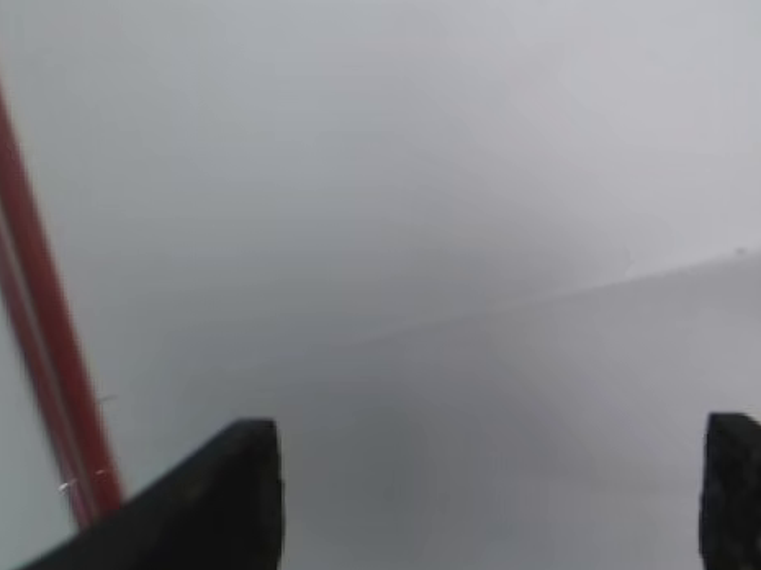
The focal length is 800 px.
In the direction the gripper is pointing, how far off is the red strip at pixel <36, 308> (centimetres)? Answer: 4.9 centimetres
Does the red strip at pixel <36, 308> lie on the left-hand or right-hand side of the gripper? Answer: left
